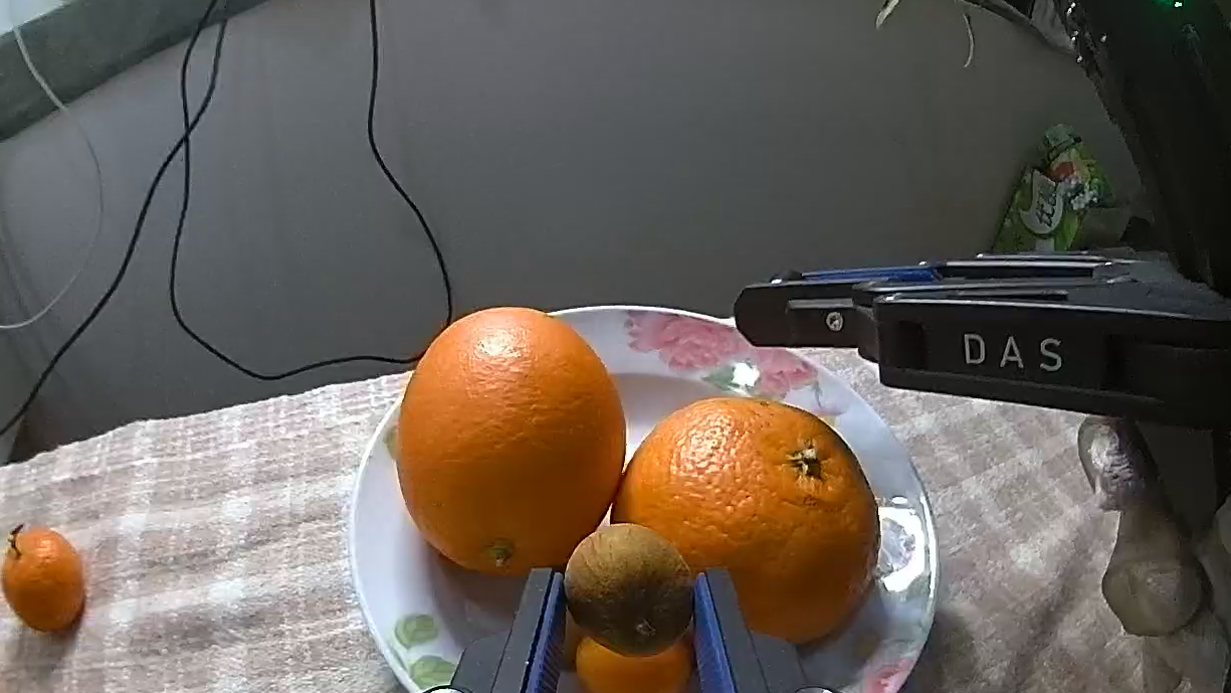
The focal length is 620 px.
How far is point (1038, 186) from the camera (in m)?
0.664
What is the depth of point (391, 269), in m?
0.489
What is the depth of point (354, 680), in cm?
16.0
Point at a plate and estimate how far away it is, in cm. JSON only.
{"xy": [426, 610], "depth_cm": 15.4}
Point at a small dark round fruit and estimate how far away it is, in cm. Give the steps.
Location: (627, 582)
Endpoints: (629, 524), (629, 654)
Size in pixels = 654 - 524 = 130 px
Actual size ≈ 2.6 cm
Distance = focal length × actual size / size in pixels = 620 × 2.6 / 130 = 12.4 cm
